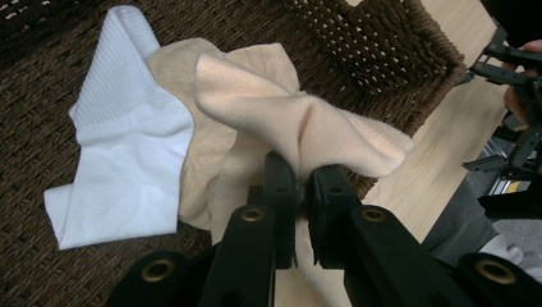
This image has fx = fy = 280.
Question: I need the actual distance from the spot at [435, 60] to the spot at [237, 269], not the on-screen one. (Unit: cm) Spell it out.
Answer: twenty-four centimetres

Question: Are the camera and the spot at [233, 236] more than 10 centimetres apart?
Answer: no

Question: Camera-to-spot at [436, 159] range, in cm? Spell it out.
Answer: thirty-six centimetres

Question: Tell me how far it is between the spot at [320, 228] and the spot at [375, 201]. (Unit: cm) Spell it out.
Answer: twenty-six centimetres

